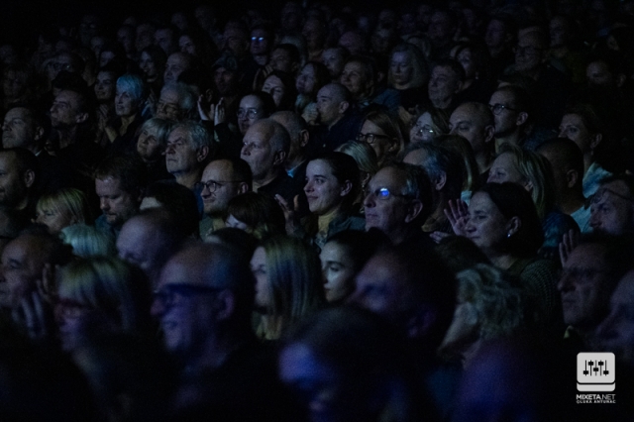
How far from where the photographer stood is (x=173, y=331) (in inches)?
205

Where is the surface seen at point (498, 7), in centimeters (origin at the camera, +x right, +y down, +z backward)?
(191, -214, -1812)

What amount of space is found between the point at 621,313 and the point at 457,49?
27.5 ft

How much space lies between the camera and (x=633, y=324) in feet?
16.4

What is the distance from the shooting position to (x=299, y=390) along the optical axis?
14.5 feet

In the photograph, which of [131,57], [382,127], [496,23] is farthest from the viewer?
[131,57]

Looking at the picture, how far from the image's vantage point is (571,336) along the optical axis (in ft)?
18.7

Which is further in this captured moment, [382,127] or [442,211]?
[382,127]

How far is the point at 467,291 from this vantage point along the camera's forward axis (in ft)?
17.9

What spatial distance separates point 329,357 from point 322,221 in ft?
15.2

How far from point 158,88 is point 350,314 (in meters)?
10.7

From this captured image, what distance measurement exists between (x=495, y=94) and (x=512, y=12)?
5740mm

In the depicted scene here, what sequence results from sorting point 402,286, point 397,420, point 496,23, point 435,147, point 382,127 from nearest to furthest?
1. point 397,420
2. point 402,286
3. point 435,147
4. point 382,127
5. point 496,23

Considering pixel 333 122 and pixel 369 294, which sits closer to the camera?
pixel 369 294

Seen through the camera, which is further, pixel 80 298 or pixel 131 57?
pixel 131 57

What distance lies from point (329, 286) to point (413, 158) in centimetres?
235

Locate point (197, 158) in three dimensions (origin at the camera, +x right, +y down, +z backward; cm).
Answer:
(-73, -32, -1053)

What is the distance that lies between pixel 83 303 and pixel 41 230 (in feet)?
5.78

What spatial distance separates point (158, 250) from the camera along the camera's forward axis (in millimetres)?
6745

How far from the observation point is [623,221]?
7.02 m

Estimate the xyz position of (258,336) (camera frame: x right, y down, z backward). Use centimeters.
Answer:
(-20, 43, -592)

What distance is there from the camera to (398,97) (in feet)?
41.9

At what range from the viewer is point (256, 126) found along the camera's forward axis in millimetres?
10375
